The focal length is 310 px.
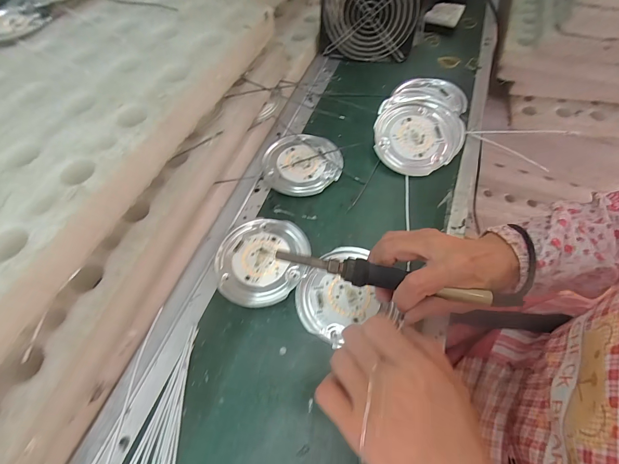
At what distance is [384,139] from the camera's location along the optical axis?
1.334 feet

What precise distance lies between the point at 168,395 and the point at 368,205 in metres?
0.292

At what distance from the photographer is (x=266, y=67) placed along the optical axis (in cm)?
42.1

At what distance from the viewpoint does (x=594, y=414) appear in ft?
0.629

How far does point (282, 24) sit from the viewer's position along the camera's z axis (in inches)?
21.21

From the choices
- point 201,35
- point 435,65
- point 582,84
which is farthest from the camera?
point 582,84

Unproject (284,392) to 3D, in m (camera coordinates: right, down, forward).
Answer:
(-0.023, 0.148, 0.281)

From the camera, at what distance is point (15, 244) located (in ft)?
0.698

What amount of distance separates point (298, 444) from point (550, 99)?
79.7 cm

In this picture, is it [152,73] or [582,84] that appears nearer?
[152,73]

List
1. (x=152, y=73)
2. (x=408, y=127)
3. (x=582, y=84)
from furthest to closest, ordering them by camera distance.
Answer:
(x=582, y=84) > (x=408, y=127) > (x=152, y=73)

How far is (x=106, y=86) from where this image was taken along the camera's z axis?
0.308 meters

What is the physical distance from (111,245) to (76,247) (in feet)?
0.156

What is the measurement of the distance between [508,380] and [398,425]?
0.686 ft

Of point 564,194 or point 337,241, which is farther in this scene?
point 564,194

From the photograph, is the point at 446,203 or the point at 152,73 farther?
the point at 446,203

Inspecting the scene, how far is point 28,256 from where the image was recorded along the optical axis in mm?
206

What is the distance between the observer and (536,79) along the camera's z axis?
0.597 meters

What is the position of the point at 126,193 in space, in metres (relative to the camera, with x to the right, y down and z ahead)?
(-0.152, -0.032, 0.255)

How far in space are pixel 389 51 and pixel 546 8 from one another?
1.113 ft

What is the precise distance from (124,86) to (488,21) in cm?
65.0

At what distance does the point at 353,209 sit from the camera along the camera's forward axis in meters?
0.379

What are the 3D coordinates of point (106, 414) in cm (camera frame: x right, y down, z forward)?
(-18.2, 16.3, 27.4)
